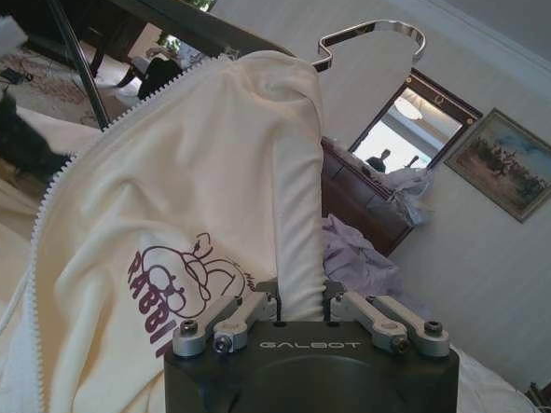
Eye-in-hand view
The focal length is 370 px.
[request] Where along the depth axis is the surface at <506, 366>, counting from the camera?
[reply] 3.0 m.
[request] Estimate how far from the lens the surface at <415, 120> is.
[reply] 3.3 m.
[request] So how far away from us is the surface at <512, 263> in this picture?
[reply] 3.0 m.
[request] Give me the direct distance from the surface at <512, 263> to the surface at <51, 101>.
[reply] 3.7 m.
[request] how much deeper in the frame is the surface at <103, 43> than the surface at <51, 101>
[reply] 1.0 m.
[request] Quick one: depth of the surface at <536, 321>?
[reply] 2.9 m.
[request] How far is the surface at <549, 384> from where the picture was taken?
[reply] 2.8 m.
